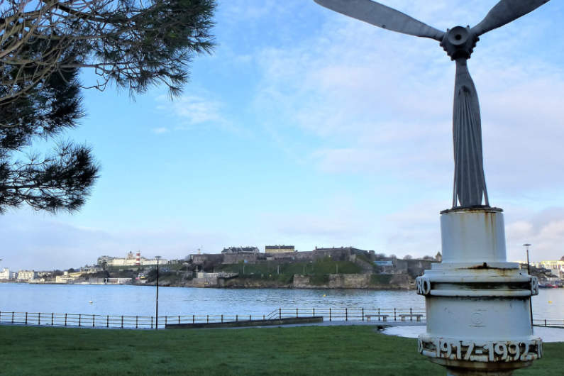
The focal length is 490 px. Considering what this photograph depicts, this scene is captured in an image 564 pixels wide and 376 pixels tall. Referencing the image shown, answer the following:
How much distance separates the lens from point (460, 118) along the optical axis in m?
3.08

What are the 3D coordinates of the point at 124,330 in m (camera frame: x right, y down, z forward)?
(-7.55, 6.82, 23.45)

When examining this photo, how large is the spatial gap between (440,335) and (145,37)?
616 cm

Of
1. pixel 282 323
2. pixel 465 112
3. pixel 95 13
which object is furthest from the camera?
pixel 282 323

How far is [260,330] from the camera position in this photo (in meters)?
21.9

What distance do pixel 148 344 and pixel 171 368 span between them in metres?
6.52

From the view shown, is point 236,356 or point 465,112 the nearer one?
point 465,112

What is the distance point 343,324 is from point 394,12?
2461 centimetres

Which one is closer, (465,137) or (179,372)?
(465,137)

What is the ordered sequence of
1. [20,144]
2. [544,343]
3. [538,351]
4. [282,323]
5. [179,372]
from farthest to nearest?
1. [282,323]
2. [544,343]
3. [20,144]
4. [179,372]
5. [538,351]

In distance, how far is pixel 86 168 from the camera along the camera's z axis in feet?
41.2

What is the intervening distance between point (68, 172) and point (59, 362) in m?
4.60

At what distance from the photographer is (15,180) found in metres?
12.3

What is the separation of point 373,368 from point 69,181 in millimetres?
8684

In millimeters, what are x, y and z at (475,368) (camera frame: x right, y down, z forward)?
(1024, 955, 2588)

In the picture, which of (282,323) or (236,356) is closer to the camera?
(236,356)

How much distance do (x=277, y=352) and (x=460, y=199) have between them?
12.6 meters

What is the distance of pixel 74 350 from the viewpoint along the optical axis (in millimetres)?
14562

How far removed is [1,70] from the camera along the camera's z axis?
6793 mm

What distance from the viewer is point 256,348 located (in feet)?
51.1

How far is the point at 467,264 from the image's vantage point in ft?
8.80

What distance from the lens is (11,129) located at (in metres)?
11.6

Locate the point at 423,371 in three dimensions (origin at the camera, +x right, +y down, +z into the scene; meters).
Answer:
(3.14, 4.06, 10.83)
